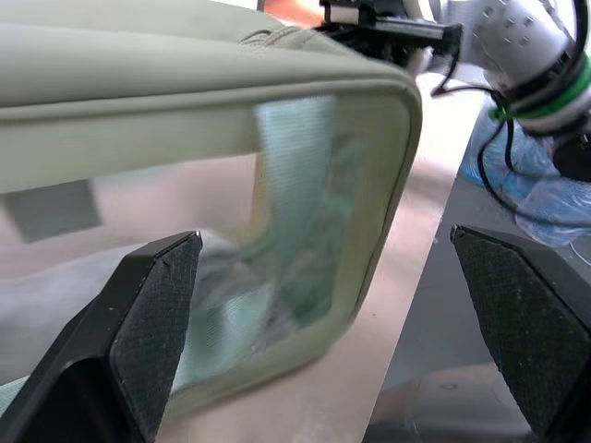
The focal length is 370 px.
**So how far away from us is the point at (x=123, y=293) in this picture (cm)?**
about 6.7cm

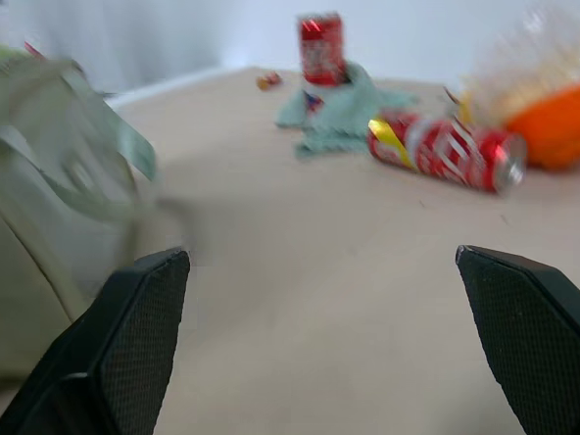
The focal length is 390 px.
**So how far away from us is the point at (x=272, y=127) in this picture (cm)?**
about 56.5cm

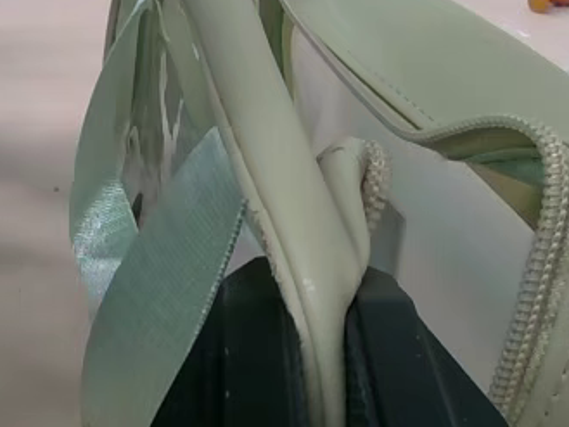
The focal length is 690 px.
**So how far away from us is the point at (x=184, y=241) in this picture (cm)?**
about 12.8cm

